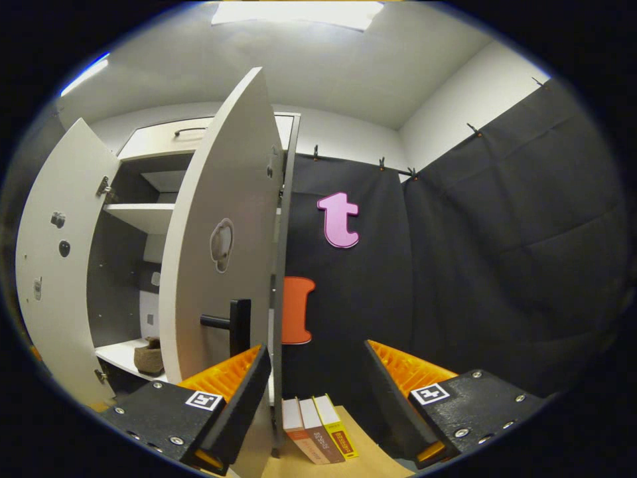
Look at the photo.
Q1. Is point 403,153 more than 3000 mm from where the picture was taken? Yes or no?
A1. no

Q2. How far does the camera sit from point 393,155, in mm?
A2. ~1764 mm

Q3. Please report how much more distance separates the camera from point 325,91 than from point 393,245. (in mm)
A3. ~654 mm

